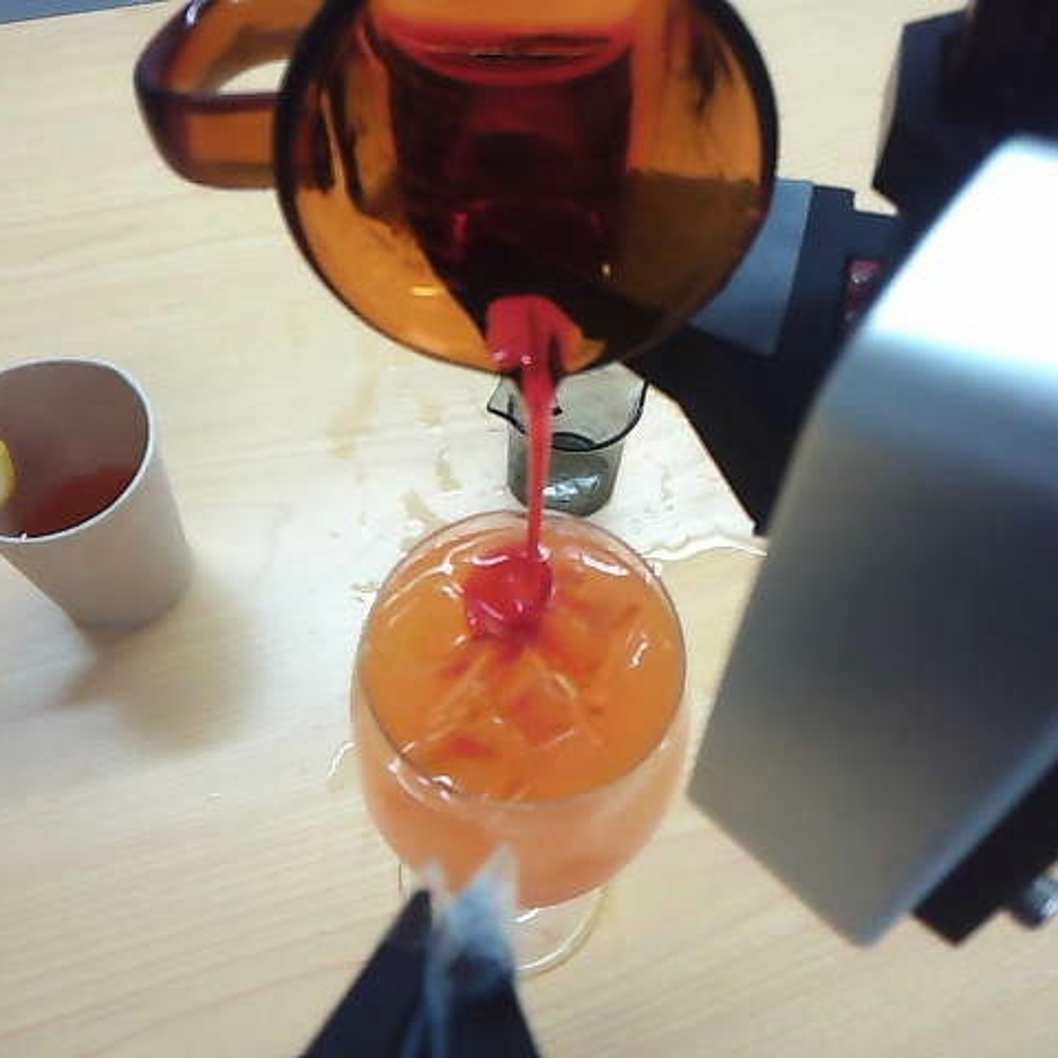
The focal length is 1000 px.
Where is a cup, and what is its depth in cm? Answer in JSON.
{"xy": [91, 527], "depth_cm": 32.7}
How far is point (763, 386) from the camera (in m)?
0.149
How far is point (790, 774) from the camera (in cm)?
8.4
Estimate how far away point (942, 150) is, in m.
0.127
